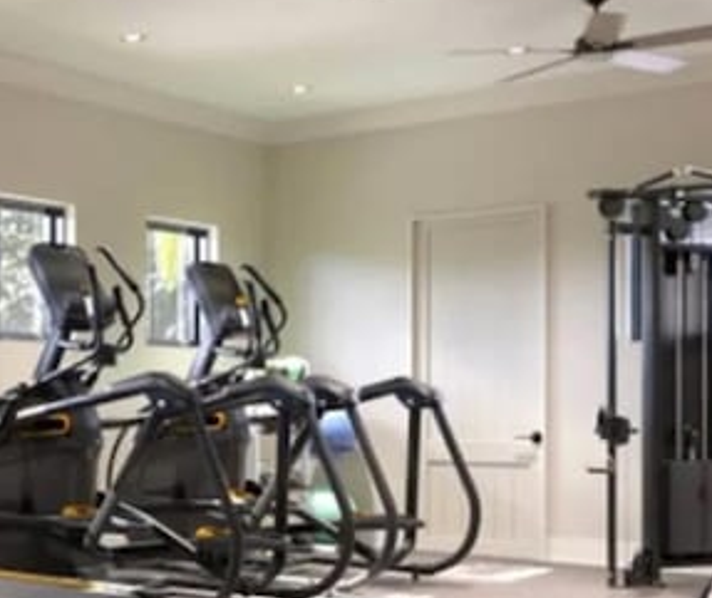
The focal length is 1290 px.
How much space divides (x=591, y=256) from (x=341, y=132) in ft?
7.42

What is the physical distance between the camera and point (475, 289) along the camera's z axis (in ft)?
30.1

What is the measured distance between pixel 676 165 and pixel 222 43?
3.00 metres

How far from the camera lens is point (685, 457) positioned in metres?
7.27

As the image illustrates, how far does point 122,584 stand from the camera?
572 centimetres

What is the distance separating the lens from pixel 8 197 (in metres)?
8.09

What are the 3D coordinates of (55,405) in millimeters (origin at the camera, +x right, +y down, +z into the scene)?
(-1437, 509, 6043)

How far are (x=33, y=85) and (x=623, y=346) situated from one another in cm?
417

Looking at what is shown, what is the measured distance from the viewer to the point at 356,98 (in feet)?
30.8

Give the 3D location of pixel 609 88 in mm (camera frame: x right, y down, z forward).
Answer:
(1642, -1370, 8750)

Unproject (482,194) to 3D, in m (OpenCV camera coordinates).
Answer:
(0.87, -0.72, 9.19)

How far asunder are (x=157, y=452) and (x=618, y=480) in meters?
3.05

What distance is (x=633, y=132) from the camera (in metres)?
8.68

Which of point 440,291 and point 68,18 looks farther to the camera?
point 440,291

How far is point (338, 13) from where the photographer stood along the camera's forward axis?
23.9ft

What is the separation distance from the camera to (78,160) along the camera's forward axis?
8.55m

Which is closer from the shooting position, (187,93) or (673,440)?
(673,440)

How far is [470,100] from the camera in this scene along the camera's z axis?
9.25m

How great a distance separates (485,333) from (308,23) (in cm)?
272

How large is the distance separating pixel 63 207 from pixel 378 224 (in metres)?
2.40

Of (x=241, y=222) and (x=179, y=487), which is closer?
(x=179, y=487)
